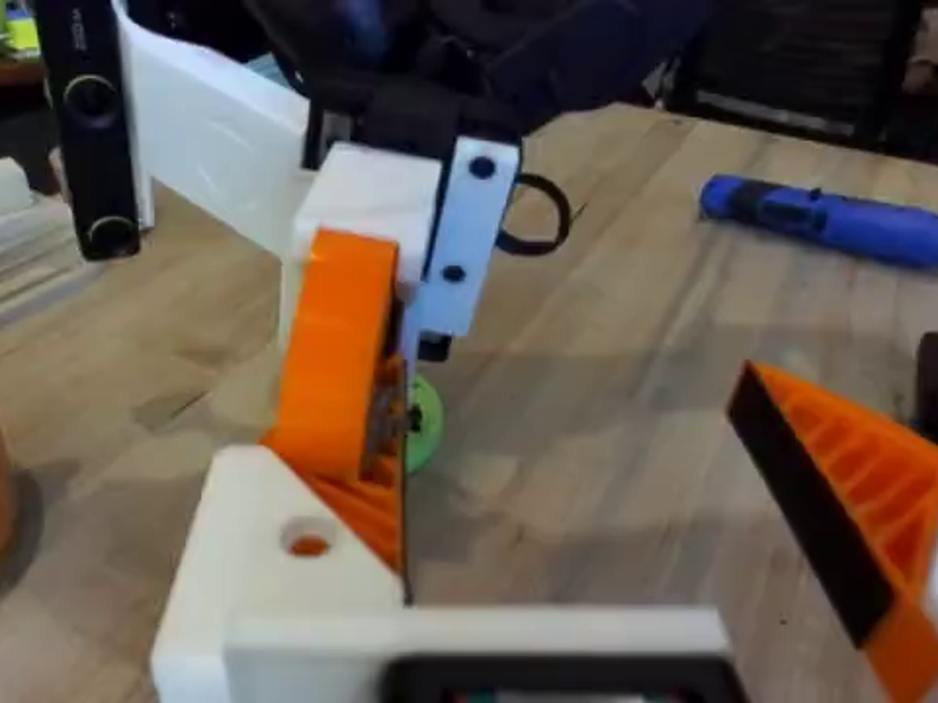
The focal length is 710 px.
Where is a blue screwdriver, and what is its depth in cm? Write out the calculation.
Location: (901, 235)
Endpoints: (824, 245), (833, 195)
Size in the image = sqrt((833 - 824)^2 + (245 - 195)^2) = 51 px
Real size: about 4.2 cm
Depth = focal length * real size / size in the image = 710 * 4.2 / 51 = 58.5 cm
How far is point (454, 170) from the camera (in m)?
0.205
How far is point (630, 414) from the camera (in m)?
0.435
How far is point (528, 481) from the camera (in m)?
0.390
